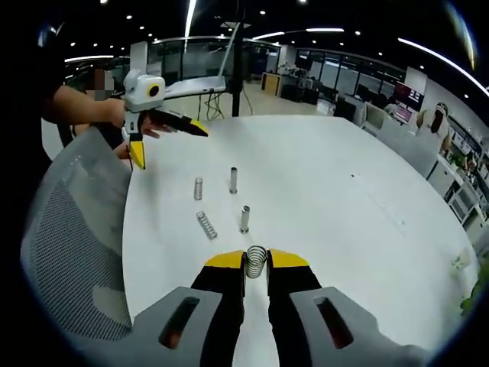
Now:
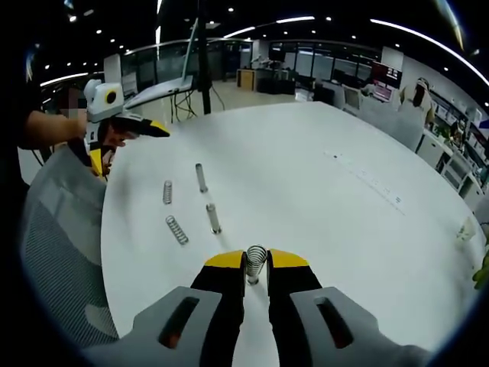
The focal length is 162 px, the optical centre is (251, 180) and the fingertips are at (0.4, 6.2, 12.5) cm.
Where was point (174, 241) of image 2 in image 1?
[203, 236]
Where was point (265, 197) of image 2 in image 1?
[288, 205]
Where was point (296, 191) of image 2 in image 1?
[316, 203]
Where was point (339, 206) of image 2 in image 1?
[351, 222]
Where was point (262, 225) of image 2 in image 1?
[284, 229]
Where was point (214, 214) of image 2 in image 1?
[247, 215]
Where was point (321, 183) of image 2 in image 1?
[338, 200]
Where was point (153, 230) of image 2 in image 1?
[182, 223]
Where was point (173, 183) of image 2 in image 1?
[204, 181]
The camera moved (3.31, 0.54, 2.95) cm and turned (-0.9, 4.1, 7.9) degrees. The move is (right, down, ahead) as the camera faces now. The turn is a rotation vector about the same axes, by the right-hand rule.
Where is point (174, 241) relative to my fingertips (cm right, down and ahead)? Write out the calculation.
Match in image 1: (203, 236)
Lens distortion: too large to triangulate
Estimated depth: about 21.0 cm
Right of the camera: about -11.5 cm
Down from the camera: about 9.2 cm
Offset = (right, down, depth) - fingertips = (-11.5, 9.2, 21.0) - (0.4, 6.2, 12.5) = (-11.9, 3.0, 8.5) cm
Between the fingers? no
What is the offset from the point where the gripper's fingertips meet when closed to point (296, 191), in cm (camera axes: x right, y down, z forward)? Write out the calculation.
Match in image 1: (316, 203)
Lens distortion: small
Without the rotation = (316, 203) rotated by (0.9, -4.1, -7.9) degrees = (305, 192)
Disparity in x = 305 - 296 = 9 px, too small to triangulate
Estimated depth: about 30.0 cm
Right of the camera: about 8.7 cm
Down from the camera: about 2.2 cm
Offset = (right, down, depth) - fingertips = (8.7, 2.2, 30.0) - (0.4, 6.2, 12.5) = (8.3, -4.0, 17.5) cm
Between the fingers? no
